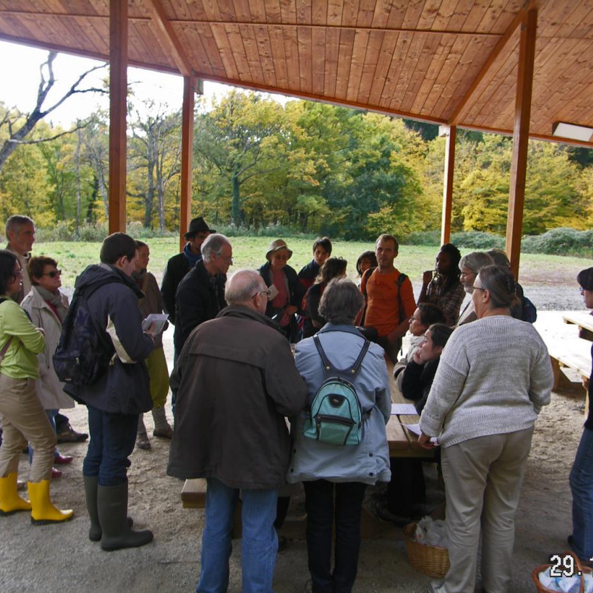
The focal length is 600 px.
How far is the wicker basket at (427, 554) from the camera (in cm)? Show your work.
Opposite edges: (405, 534), (447, 571)
True size ≈ 29.0 cm
Size in the image = sqrt((447 - 405)^2 + (571 - 534)^2) = 56 px
Depth = focal length * true size / size in the image = 600 * 29.0 / 56 = 310.7 cm
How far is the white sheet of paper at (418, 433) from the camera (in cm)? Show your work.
Opposite edges: (406, 424), (438, 444)
True size ≈ 20.1 cm
Size in the image = sqrt((438 - 406)^2 + (444 - 424)^2) = 38 px
Depth = focal length * true size / size in the image = 600 * 20.1 / 38 = 317.4 cm
